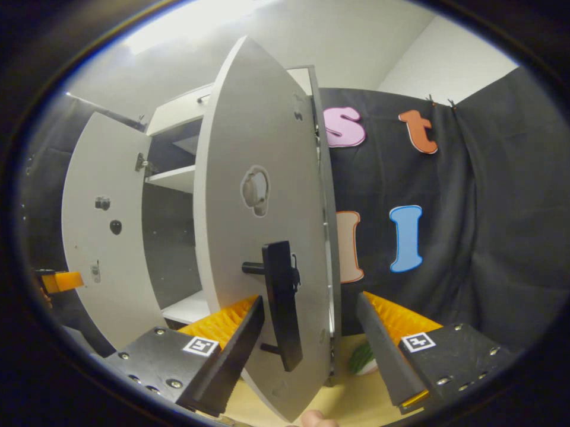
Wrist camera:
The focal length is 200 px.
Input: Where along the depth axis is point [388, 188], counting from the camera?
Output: 64.7 centimetres
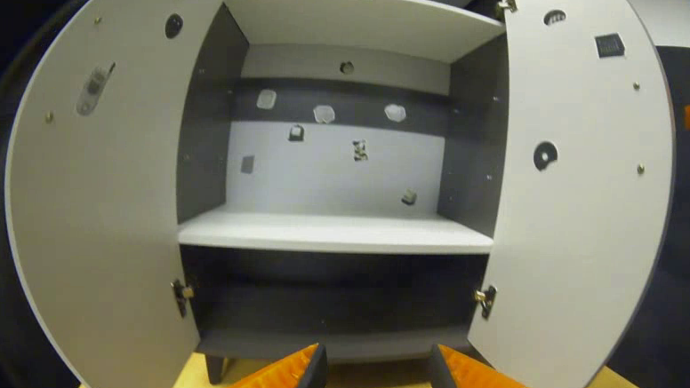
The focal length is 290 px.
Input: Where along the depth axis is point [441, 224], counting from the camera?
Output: 52.0 centimetres
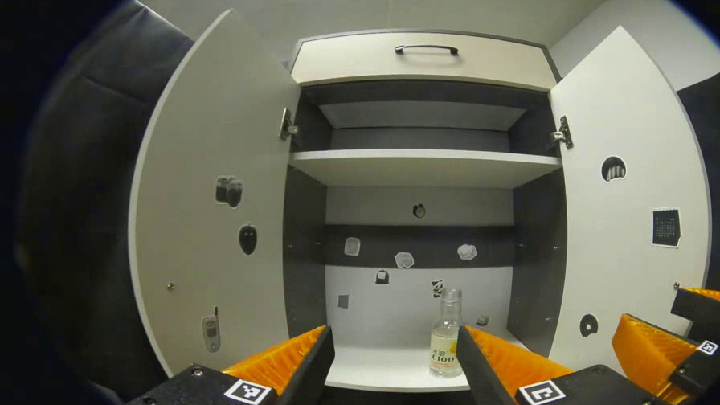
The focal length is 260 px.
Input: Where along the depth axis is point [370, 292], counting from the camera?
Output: 61.4 centimetres
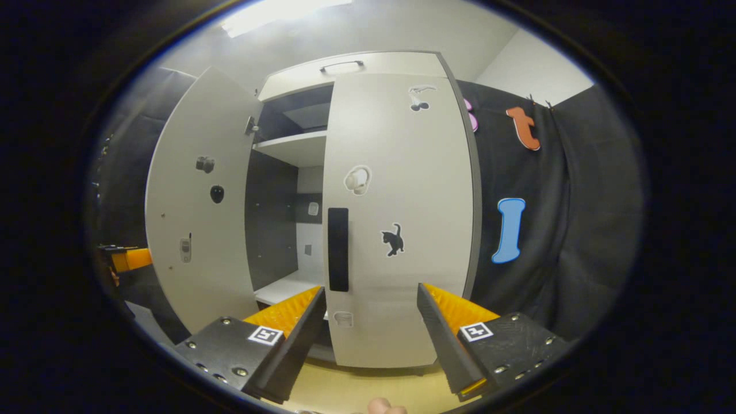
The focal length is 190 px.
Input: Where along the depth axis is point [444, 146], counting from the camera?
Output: 29.3 centimetres
